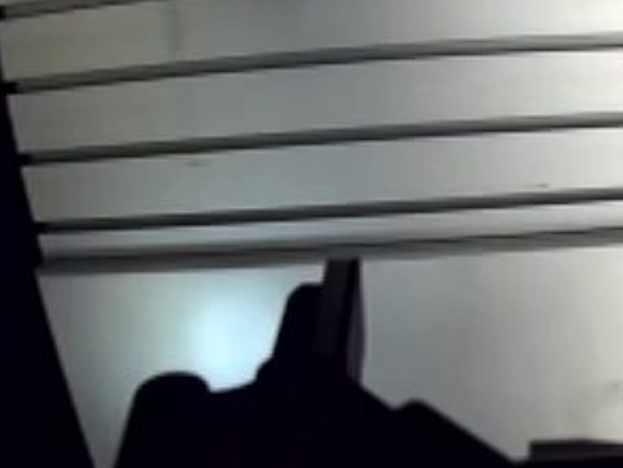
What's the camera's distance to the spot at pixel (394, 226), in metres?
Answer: around 0.523 metres
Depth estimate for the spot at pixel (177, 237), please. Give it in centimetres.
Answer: around 54.2 centimetres
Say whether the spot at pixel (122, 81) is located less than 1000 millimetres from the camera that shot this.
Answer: yes
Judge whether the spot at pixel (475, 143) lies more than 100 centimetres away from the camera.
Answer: no
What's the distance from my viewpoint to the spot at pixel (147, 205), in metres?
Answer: around 0.535 metres
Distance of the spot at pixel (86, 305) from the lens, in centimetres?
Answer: around 55.7 centimetres
